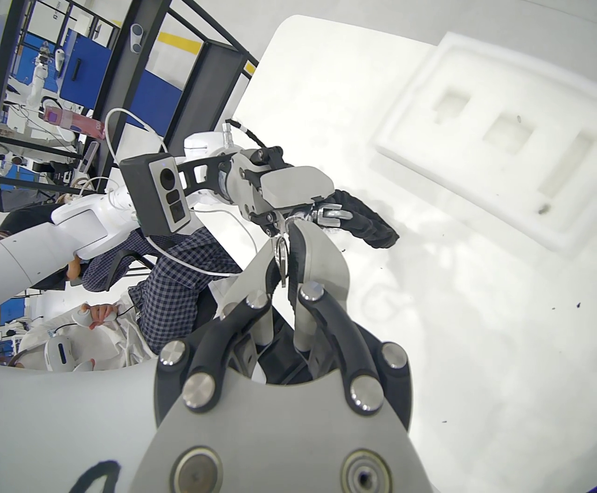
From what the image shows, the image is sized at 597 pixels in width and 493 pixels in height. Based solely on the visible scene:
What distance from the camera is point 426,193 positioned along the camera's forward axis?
36.8 cm

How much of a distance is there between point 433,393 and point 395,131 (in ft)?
1.45

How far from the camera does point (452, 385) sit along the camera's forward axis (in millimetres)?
336

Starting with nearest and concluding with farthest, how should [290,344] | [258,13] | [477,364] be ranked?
[477,364]
[290,344]
[258,13]

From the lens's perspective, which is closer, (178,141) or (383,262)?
(383,262)

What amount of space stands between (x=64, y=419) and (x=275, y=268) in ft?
1.19

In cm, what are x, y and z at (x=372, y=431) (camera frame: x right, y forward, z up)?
(1.9, 4.9, -4.5)

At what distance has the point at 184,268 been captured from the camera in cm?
76.7

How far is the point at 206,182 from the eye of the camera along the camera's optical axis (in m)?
0.27

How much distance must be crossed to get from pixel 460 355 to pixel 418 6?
55.98 inches

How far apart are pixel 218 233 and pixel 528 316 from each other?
2.198 feet

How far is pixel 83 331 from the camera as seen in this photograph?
0.77 m

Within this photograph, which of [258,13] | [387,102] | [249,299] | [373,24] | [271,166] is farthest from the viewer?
[258,13]

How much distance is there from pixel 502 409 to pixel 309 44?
2.571ft

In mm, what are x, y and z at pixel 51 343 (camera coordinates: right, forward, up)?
(-771, 661, -343)

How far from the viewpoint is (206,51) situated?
3.417 ft

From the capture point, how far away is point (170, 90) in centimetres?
154.1

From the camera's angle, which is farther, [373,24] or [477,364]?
[373,24]

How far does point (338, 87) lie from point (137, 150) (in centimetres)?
246.5

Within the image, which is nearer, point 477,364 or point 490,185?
point 490,185

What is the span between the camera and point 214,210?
655 millimetres

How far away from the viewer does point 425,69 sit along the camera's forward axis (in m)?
0.34

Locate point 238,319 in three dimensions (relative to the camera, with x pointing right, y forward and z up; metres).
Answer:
(-0.018, 0.077, -0.028)
